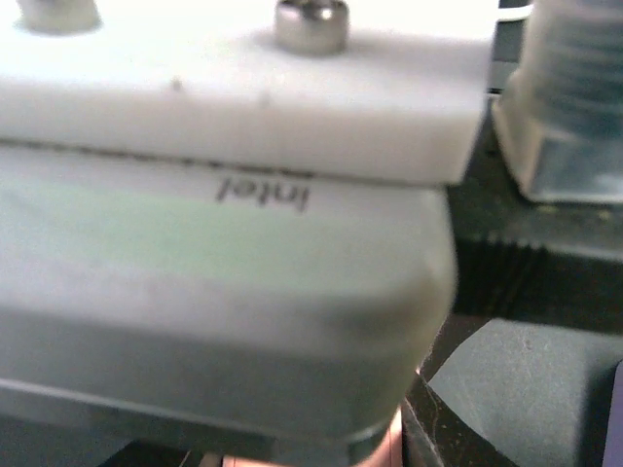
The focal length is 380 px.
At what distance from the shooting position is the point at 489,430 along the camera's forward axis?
0.18 meters

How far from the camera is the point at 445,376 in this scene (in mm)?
185

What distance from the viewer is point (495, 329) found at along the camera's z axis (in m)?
0.19

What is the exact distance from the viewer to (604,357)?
18.6 centimetres

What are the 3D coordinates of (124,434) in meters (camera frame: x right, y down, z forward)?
(-0.028, 0.030, 0.057)

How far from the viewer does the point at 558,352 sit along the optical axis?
0.614ft

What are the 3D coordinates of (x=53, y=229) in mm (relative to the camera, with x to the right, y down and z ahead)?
(-29, -1, 42)

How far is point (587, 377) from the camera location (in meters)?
0.18

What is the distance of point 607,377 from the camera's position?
0.18 meters

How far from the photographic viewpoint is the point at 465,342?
19.0 centimetres

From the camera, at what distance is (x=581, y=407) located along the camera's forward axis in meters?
0.18

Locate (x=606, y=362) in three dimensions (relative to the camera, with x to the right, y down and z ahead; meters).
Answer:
(0.144, 0.062, 0.185)
